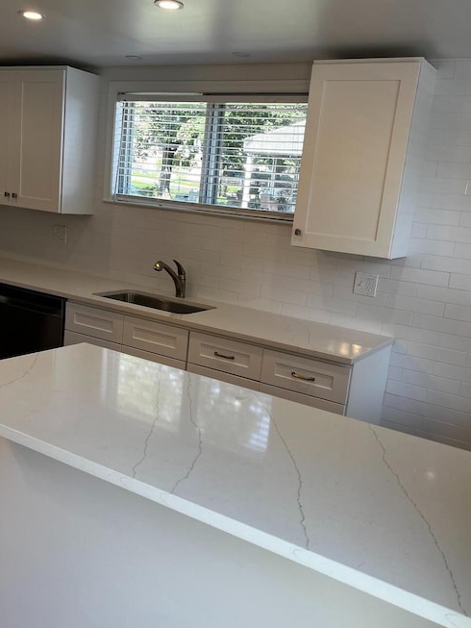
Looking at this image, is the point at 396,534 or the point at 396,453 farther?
the point at 396,453

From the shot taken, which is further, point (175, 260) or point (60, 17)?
point (175, 260)

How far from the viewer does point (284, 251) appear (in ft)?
11.5

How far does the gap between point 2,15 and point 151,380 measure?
2141 mm

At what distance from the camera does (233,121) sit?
3.65m

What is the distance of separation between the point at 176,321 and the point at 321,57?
1531 mm

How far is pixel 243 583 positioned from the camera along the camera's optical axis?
4.36ft

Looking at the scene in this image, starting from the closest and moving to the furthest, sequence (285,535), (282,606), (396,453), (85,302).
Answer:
(285,535)
(282,606)
(396,453)
(85,302)

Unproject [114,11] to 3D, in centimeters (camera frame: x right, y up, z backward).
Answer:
(-52, 131, -266)

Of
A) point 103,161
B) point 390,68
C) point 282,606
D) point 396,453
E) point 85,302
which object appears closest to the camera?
point 282,606

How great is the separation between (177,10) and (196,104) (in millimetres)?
1200

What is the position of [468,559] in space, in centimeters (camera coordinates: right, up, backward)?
(41, -44, -109)

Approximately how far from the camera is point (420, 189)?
3083 mm

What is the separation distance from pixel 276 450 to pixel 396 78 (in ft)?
6.56

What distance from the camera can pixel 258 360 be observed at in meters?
2.97

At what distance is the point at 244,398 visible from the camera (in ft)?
6.05

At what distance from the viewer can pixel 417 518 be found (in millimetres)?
1217

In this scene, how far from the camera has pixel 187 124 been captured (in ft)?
12.5

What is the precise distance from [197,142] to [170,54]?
0.54 m

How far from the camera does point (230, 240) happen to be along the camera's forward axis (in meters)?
3.68

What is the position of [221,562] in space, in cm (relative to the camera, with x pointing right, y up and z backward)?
(-3, -56, -135)

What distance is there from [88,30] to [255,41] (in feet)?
2.75

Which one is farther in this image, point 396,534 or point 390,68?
point 390,68
